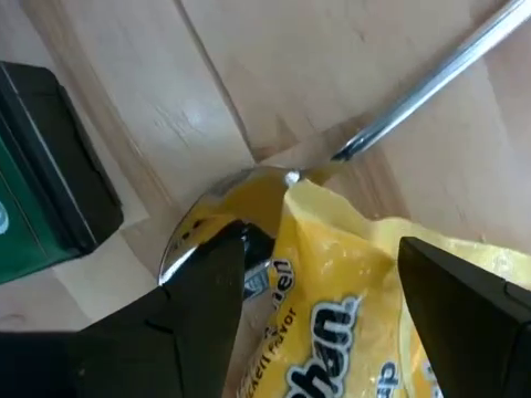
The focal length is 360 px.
After mirroring the image left-to-right, which would appear higher, the spoon handle near column 443, row 76 or the packet near column 387, row 321?
the spoon handle

To move the spoon handle near column 443, row 76 farther from the frame's centre, would a right or left pan of the camera help?
left

